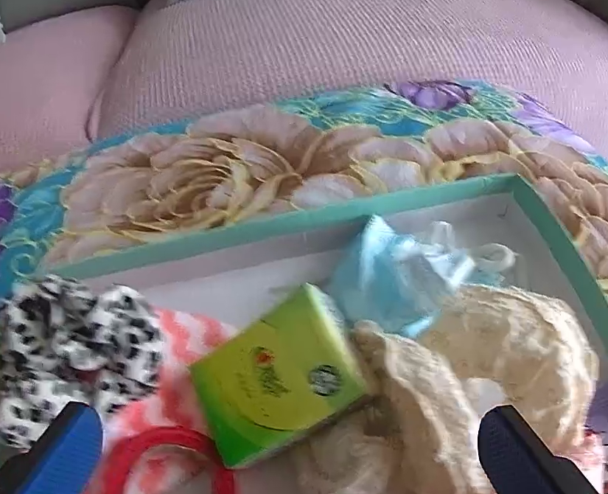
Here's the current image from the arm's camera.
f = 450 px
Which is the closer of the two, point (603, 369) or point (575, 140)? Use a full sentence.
Of the two, point (603, 369) and point (575, 140), the one nearest the camera is point (603, 369).
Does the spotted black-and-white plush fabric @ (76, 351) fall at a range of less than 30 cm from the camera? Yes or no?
Yes
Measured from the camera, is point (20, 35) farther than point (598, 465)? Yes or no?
Yes
